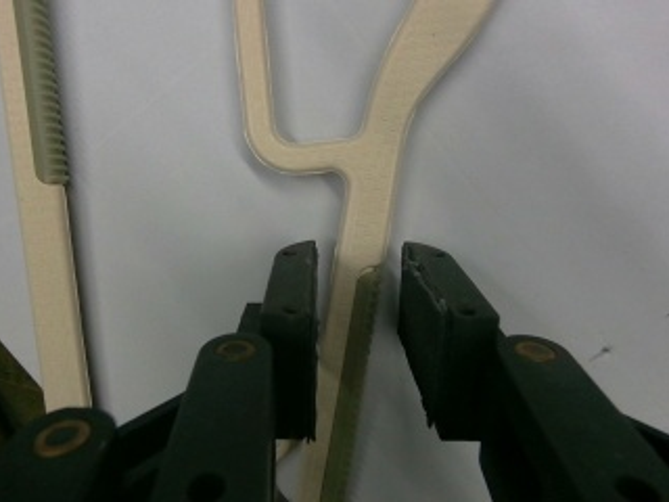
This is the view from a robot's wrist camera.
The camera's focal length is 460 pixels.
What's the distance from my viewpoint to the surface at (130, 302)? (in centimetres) approx. 11.5 centimetres
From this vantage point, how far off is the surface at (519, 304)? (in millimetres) approx. 114 millimetres
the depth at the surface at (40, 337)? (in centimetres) approx. 11.4 centimetres
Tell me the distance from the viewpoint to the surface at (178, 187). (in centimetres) approx. 11.3 centimetres
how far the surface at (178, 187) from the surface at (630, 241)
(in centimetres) approx. 11.2 centimetres
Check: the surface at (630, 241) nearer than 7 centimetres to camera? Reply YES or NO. NO
